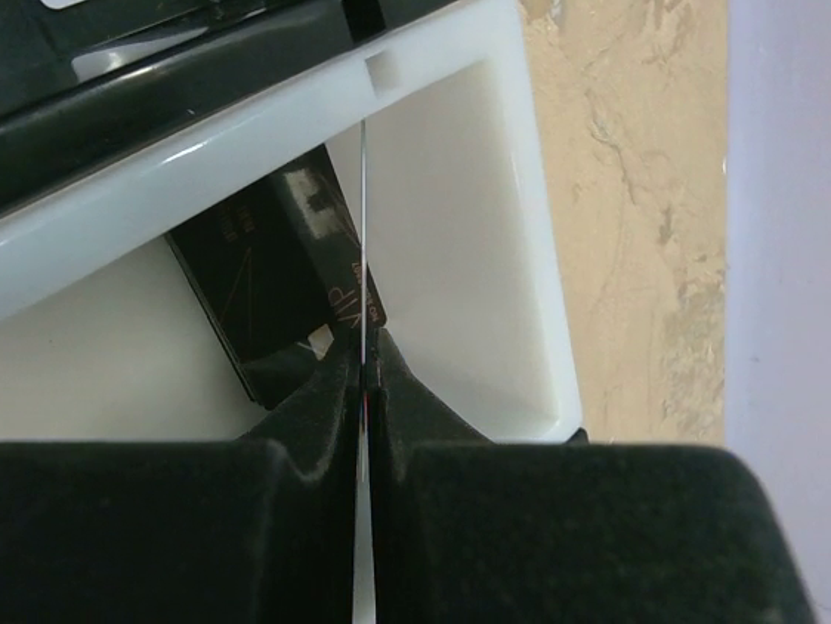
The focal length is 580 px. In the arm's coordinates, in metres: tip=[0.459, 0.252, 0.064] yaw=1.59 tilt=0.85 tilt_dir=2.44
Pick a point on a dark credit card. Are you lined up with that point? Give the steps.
Dark credit card: at (271, 258)
Going straight down, the gripper lands at: (286, 299)
Error right in the image ≈ -0.005 m
Error up in the image ≈ 0.014 m
Image right, in the arm's axes = (cos(yaw), sin(yaw)) = (cos(1.59), sin(1.59)) = (-0.019, 1.000)
Image up, in the arm's axes = (-sin(yaw), cos(yaw)) = (-1.000, -0.019)
Move = error right · image right + error up · image up = -0.005 · (-0.019, 1.000) + 0.014 · (-1.000, -0.019) = (-0.014, -0.005) m
New position = tip + move = (0.459, 0.252) + (-0.014, -0.005) = (0.445, 0.247) m
Distance to move = √((-0.014)² + (-0.005)²) = 0.015 m
Lined up (within 0.02 m)? 0.015 < 0.02, so yes
